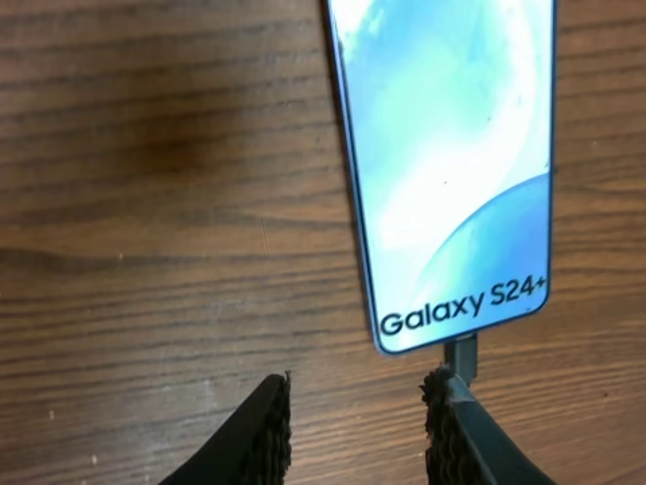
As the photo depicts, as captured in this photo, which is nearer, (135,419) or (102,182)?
(102,182)

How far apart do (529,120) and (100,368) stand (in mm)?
169

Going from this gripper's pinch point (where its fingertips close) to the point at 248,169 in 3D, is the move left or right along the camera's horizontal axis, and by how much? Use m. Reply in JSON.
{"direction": "left", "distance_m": 0.028}

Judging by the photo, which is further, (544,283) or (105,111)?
(544,283)

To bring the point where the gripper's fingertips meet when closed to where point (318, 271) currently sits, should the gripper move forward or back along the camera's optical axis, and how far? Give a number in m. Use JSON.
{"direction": "forward", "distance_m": 0.062}

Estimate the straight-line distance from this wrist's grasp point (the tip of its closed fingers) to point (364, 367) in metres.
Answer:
0.080

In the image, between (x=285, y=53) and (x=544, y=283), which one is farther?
(x=544, y=283)

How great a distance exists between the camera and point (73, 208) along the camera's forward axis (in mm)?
134

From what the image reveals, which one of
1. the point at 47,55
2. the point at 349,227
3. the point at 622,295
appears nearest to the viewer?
the point at 47,55

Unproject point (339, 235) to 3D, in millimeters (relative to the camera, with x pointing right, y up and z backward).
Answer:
(6, 3, -154)

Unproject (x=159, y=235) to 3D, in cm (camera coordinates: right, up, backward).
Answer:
(-5.2, 0.2, -14.1)

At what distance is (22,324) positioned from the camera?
0.460ft

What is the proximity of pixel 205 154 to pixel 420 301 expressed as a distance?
9.0 cm

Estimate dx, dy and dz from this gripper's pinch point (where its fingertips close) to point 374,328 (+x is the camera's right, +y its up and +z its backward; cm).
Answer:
(1.5, 0.3, -6.5)

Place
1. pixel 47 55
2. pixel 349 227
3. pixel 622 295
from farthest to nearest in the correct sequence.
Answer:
pixel 622 295, pixel 349 227, pixel 47 55

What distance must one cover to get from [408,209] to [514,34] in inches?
2.58

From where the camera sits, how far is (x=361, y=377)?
17.4 centimetres

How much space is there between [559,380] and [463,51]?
0.514 feet

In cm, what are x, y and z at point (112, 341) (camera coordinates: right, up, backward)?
(-7.0, -3.3, -14.8)

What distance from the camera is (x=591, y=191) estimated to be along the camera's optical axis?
0.173m

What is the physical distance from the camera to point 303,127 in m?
0.141

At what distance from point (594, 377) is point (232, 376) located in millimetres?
172

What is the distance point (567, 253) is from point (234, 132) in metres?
0.143

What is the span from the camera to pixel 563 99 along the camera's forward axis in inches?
6.22

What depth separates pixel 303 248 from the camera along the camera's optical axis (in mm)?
153

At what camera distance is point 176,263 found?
145 millimetres

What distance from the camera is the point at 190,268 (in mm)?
147
